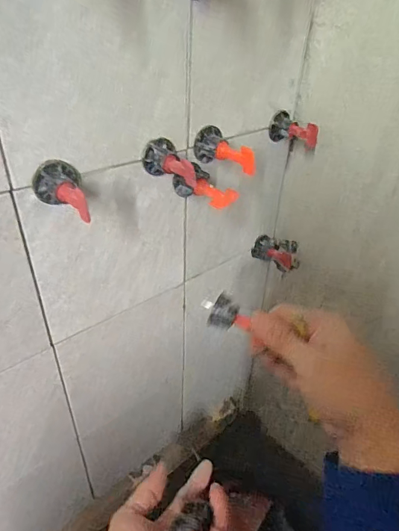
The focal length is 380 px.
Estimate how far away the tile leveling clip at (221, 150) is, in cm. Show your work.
Edge pixels: (194, 142), (255, 158)
Real size ≈ 5.5 cm
Size in the image = sqrt((255 - 194)^2 + (158 - 142)^2) = 63 px
Depth = focal length * real size / size in the image = 380 * 5.5 / 63 = 33.2 cm
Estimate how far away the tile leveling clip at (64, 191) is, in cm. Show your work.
Edge pixels: (31, 181), (89, 209)
Real size ≈ 4.3 cm
Size in the image = sqrt((89 - 31)^2 + (209 - 181)^2) = 64 px
Depth = focal length * real size / size in the image = 380 * 4.3 / 64 = 25.5 cm
